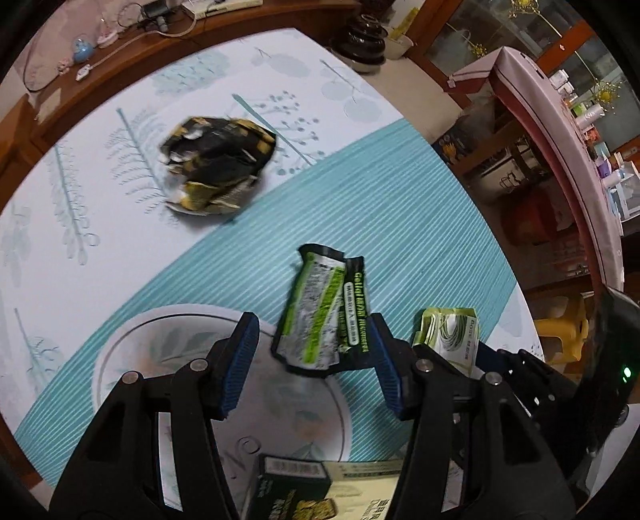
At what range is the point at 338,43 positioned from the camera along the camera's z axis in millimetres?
1136

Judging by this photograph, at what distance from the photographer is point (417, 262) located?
0.651 feet

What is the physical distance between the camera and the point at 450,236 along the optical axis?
21.7cm

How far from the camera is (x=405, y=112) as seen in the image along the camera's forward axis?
1274 mm

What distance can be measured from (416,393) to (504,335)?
0.786 ft

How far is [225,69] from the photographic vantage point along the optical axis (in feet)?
0.657

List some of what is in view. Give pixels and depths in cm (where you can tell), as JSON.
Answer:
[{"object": "white plate", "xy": [120, 360], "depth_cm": 12.0}, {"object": "crumpled black-and-gold bag", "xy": [218, 164]}, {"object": "flat black-and-green sachet", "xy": [320, 316], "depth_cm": 15.5}]

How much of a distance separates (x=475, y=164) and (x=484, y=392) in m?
1.172

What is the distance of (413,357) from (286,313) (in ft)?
0.304

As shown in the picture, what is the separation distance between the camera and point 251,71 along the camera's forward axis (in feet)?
0.680

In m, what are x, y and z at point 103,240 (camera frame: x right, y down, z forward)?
(-0.159, -0.008, 0.135)

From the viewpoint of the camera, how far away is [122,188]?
0.147 meters

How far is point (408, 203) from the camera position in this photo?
21.3 cm

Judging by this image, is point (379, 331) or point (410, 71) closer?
point (379, 331)

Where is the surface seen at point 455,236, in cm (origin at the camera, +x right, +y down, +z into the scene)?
(14.2, -1.5, 22.0)

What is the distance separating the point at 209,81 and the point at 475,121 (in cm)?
132.1

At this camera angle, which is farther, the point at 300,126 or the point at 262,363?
the point at 300,126

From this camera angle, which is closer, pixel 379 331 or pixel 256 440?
pixel 379 331
